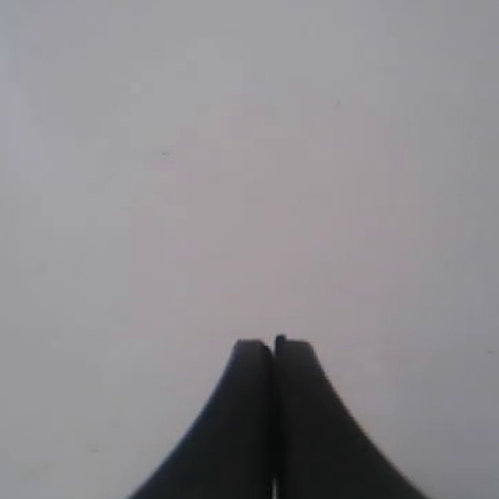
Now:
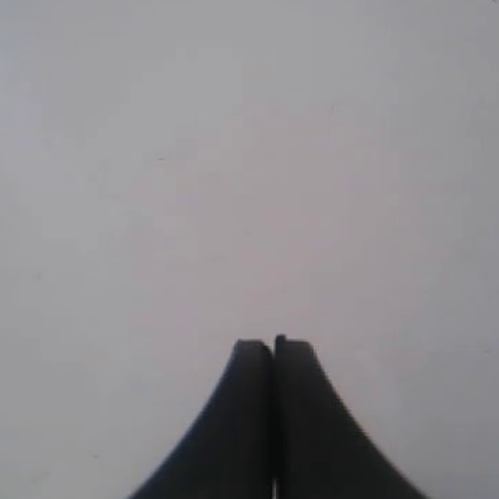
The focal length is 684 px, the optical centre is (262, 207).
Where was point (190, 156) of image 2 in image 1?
[193, 152]
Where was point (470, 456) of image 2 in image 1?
[467, 458]
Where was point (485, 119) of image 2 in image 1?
[490, 120]
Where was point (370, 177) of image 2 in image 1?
[373, 177]
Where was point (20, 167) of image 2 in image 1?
[23, 160]
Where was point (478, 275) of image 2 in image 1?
[480, 277]
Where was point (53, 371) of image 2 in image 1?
[52, 363]
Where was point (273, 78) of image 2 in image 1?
[279, 76]
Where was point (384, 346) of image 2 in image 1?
[383, 346]
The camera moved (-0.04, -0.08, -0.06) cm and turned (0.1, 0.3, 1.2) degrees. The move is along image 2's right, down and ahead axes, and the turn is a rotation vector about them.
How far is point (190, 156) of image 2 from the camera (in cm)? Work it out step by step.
In image 1: (193, 152)
Lens distortion: small
Without the rotation = (193, 152) rotated by (-0.1, -0.3, -1.2) degrees = (188, 155)
Shift in x = 188 - 190 = -2 px, too small to triangulate
Estimated depth ≈ 32.2 cm
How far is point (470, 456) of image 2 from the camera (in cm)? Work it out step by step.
In image 1: (467, 458)
Lens distortion: small
Without the rotation = (467, 458) rotated by (-0.1, -0.3, -1.2) degrees = (468, 455)
Shift in x = 468 - 470 = -2 px, too small to triangulate
Estimated depth ≈ 21.3 cm
